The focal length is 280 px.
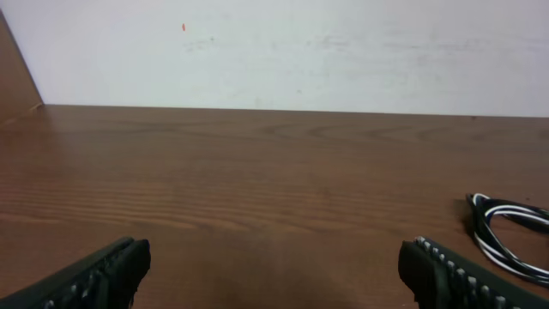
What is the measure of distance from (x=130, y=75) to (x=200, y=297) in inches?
19.95

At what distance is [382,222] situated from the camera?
0.332 m

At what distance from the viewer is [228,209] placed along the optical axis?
0.348 meters

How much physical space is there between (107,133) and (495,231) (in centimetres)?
61.4

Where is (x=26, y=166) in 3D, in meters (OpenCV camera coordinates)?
(-0.383, 0.017, 0.421)

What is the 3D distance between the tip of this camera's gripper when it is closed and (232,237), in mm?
228

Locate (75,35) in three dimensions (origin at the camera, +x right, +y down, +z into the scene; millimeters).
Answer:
(-402, -237, 549)

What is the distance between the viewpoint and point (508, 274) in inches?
10.72

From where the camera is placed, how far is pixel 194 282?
263 mm

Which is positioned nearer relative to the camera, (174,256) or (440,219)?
(174,256)

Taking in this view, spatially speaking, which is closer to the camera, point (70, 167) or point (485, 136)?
point (70, 167)

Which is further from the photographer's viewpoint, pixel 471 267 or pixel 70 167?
pixel 70 167

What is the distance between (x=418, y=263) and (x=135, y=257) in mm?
85

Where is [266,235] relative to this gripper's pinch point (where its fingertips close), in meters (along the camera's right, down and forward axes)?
(-0.011, 0.057, 0.217)

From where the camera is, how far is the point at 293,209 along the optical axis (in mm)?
350

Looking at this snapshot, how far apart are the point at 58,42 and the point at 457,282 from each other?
28.97 inches

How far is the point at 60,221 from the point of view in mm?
325

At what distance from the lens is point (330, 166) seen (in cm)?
43.2

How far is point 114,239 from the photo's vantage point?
304mm

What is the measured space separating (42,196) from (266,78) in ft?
1.370

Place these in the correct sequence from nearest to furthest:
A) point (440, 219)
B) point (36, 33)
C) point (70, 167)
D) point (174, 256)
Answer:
point (174, 256) < point (440, 219) < point (70, 167) < point (36, 33)

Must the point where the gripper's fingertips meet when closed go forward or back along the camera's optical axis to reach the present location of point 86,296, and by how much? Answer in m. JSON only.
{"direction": "back", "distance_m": 0.032}

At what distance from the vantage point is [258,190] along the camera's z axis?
14.91 inches

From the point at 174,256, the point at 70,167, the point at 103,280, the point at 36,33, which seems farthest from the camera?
the point at 36,33

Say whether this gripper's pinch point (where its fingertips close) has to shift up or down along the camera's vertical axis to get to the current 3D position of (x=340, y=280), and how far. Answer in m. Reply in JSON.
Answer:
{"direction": "down", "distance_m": 0.087}

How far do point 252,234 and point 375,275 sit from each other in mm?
134

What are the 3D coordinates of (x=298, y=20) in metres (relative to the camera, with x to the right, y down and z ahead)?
(0.042, -0.253, 0.521)
